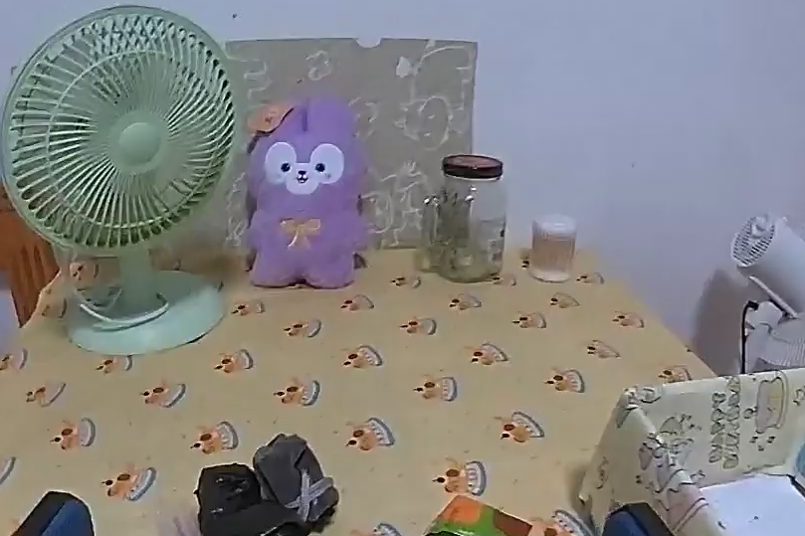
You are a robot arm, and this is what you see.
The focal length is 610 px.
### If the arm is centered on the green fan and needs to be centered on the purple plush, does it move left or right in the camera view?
right

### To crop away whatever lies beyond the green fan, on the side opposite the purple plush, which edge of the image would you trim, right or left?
left

